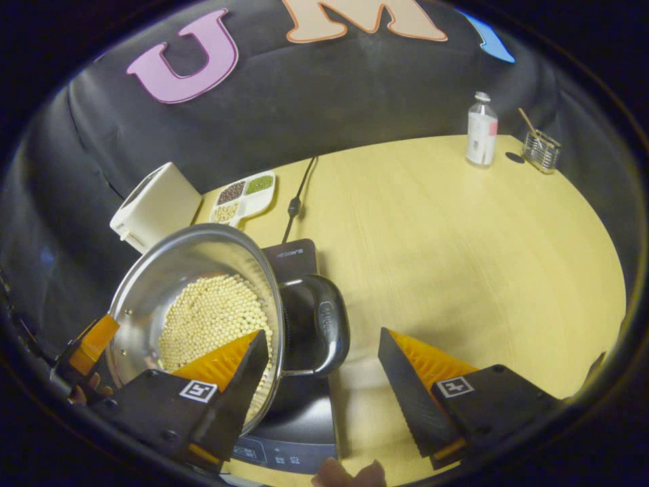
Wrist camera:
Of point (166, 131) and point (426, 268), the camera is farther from point (166, 131).
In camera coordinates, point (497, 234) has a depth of 259 millimeters.
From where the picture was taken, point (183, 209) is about 433 millimeters away.
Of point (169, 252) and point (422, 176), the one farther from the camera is point (422, 176).
